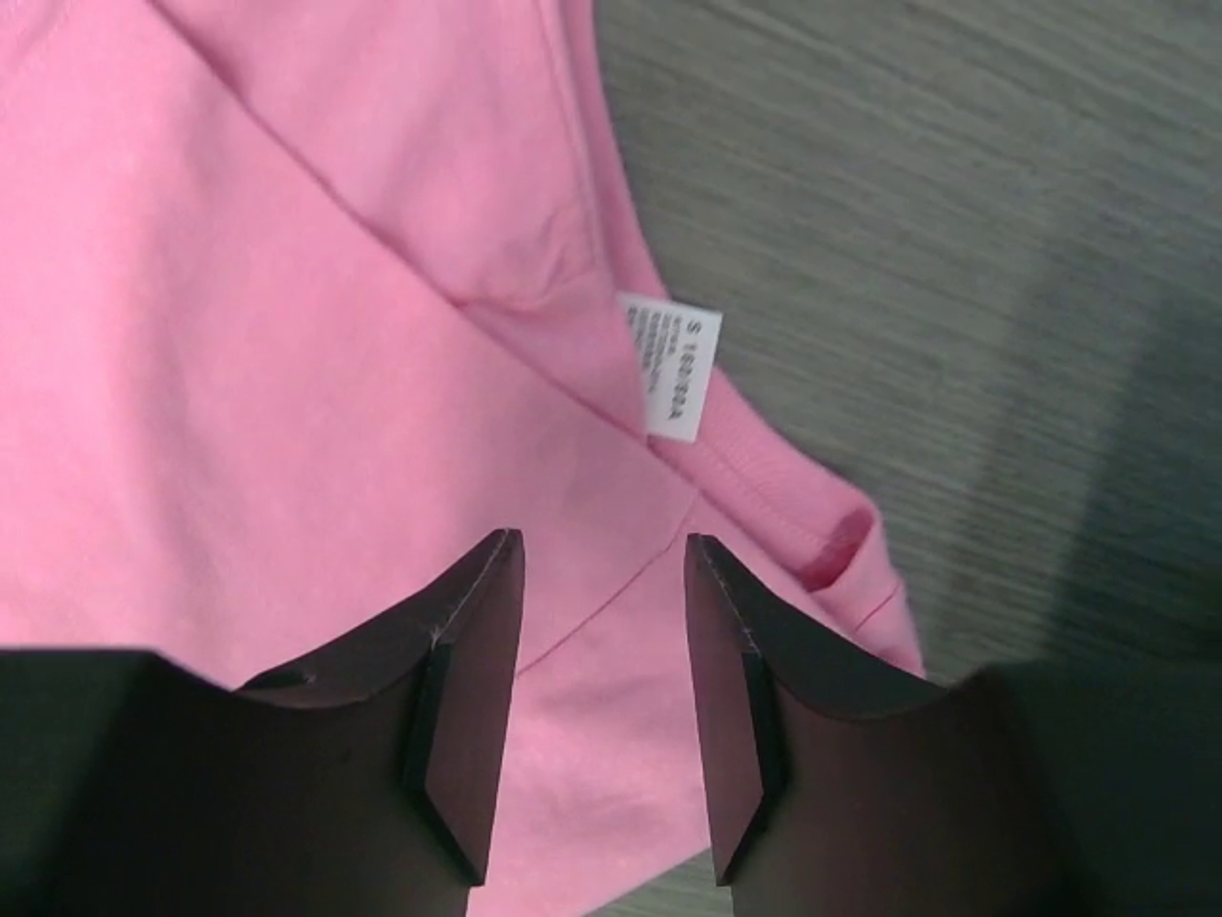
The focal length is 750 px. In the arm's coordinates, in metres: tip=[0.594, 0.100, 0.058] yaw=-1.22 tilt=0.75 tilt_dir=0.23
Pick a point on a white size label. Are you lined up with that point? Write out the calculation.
White size label: pixel (673, 333)
Going straight down, the gripper lands at: (586, 514)
Gap right in the picture ≈ 0.020 m
Gap up in the picture ≈ 0.044 m
Picture right, in the arm's axes = (cos(yaw), sin(yaw)) = (cos(-1.22), sin(-1.22)) = (0.344, -0.939)
Picture up, in the arm's axes = (-sin(yaw), cos(yaw)) = (0.939, 0.344)
Move = gap right × picture right + gap up × picture up = 0.020 × (0.344, -0.939) + 0.044 × (0.939, 0.344) = (0.048, -0.004) m
Goal = tip + move = (0.594, 0.100) + (0.048, -0.004) = (0.642, 0.096) m
Distance to move = √(0.048² + (-0.004)²) = 0.048 m
Lined up (within 0.02 m)? 0.048 ≥ 0.02, so no
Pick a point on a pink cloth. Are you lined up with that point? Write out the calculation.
Pink cloth: pixel (319, 243)
Going straight down, the gripper lands at: (586, 514)
Gap right in the picture ≈ -0.059 m
Gap up in the picture ≈ 0.062 m
Picture right, in the arm's axes = (cos(yaw), sin(yaw)) = (cos(-1.22), sin(-1.22)) = (0.344, -0.939)
Picture up, in the arm's axes = (-sin(yaw), cos(yaw)) = (0.939, 0.344)
Move = gap right × picture right + gap up × picture up = -0.059 × (0.344, -0.939) + 0.062 × (0.939, 0.344) = (0.038, 0.077) m
Goal = tip + move = (0.594, 0.100) + (0.038, 0.077) = (0.632, 0.177) m
Distance to move = √(0.038² + 0.077²) = 0.086 m
Lined up (within 0.02 m)? 0.086 ≥ 0.02, so no
